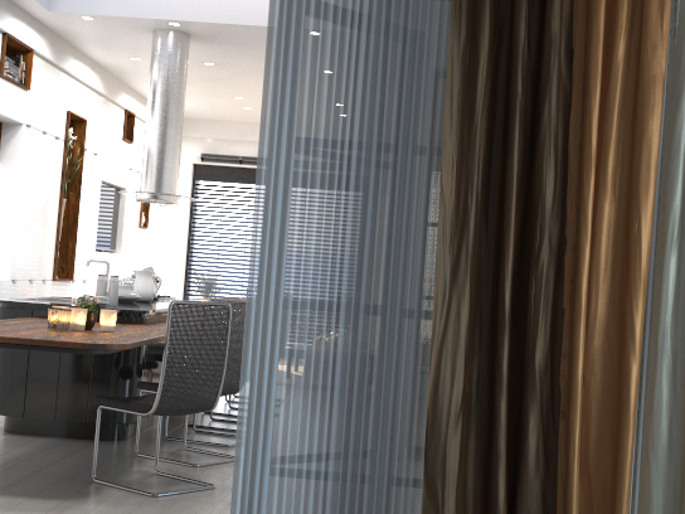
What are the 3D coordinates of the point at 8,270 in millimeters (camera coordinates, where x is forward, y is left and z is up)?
(10275, 3052, -119)

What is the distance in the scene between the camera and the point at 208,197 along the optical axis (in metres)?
16.6

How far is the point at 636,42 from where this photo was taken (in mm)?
3187

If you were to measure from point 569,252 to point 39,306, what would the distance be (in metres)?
4.99

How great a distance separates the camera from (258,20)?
977 cm

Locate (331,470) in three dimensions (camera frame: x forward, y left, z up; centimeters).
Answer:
(322, 3, -61)

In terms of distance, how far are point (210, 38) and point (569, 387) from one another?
26.2 feet

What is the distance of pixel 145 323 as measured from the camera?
749 centimetres

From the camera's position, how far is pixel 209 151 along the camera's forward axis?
16206 mm

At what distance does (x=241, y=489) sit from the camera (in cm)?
324

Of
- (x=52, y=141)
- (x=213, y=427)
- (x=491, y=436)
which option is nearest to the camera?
(x=491, y=436)

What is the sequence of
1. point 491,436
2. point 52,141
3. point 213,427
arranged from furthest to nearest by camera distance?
point 52,141 → point 213,427 → point 491,436

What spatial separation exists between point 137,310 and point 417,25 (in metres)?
4.53

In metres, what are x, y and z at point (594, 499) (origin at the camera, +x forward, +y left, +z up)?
(3.13, -0.71, -0.68)

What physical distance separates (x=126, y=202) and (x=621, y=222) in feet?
38.3

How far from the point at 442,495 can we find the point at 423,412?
280mm

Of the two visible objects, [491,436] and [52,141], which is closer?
[491,436]

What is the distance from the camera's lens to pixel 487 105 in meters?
3.14

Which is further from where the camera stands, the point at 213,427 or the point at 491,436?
the point at 213,427

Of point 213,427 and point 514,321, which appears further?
point 213,427

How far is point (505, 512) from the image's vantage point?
3070 millimetres

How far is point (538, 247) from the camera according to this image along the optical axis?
314 cm

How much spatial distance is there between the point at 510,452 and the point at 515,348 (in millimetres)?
295
